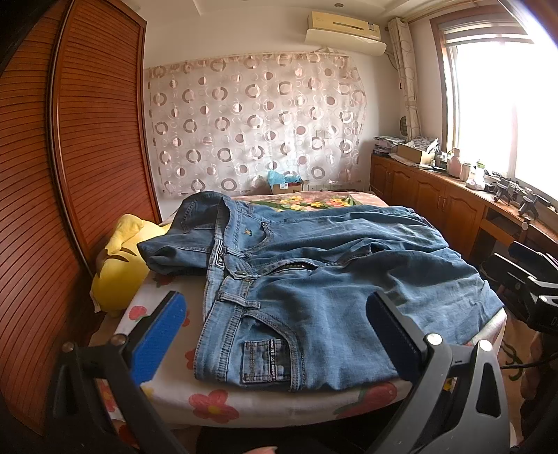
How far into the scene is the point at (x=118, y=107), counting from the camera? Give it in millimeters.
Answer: Along the camera's viewing axis, the point at (x=118, y=107) is 708 mm out.
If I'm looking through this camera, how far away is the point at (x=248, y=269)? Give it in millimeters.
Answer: The depth at the point at (x=248, y=269) is 364 mm.
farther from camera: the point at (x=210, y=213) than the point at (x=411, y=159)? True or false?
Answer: False
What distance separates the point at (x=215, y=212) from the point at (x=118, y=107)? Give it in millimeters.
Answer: The distance of the point at (x=215, y=212) from the point at (x=118, y=107) is about 892 mm.
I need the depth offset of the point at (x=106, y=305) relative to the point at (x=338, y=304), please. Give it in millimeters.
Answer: Behind the point at (x=338, y=304), at a greater camera distance, sits the point at (x=106, y=305), by 164 mm.
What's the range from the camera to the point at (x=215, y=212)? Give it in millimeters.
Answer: Relative to the camera, the point at (x=215, y=212) sits at a depth of 484 mm.
